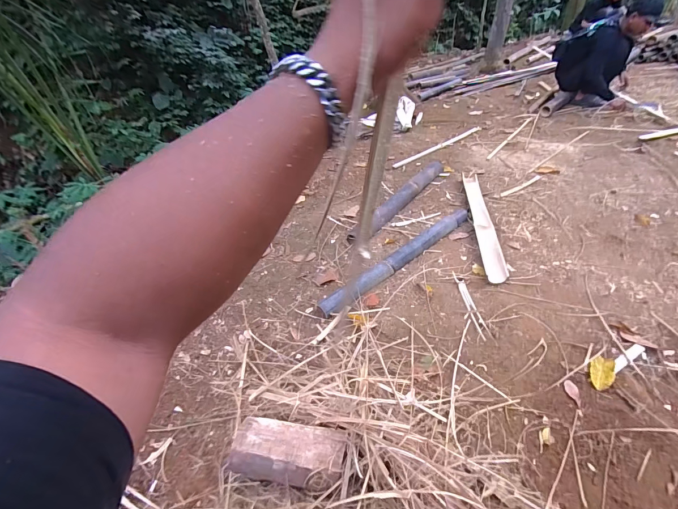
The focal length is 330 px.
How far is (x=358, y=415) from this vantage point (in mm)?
820

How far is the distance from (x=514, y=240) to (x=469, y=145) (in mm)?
1111

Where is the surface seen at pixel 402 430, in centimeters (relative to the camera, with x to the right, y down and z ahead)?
(15.2, 41.9, 77.5)

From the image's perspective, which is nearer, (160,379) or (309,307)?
(160,379)

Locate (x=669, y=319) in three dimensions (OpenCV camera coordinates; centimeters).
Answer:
(113.3, 22.2, 110.4)

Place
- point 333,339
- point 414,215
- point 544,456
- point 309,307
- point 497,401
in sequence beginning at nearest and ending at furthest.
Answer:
point 544,456 < point 497,401 < point 333,339 < point 309,307 < point 414,215

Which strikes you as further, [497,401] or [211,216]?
[497,401]

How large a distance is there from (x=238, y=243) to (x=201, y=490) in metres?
0.914

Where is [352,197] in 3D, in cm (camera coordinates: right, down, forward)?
(8.1, -33.3, 192.4)

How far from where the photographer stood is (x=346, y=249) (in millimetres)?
1551

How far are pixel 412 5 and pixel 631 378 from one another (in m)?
1.251

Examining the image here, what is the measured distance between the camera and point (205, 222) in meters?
0.182

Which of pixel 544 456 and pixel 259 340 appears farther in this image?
pixel 259 340

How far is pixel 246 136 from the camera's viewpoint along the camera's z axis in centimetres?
19.2

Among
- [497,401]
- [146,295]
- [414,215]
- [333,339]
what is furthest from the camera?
[414,215]

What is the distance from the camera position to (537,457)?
82.3cm

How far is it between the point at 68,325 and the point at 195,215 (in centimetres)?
7.8

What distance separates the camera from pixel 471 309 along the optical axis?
1.167m

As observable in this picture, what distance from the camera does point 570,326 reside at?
3.673 feet

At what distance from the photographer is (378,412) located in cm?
83.5

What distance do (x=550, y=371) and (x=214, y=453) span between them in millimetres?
1010

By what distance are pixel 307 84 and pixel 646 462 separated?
45.78 inches

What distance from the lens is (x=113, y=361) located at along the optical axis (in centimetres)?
16.8
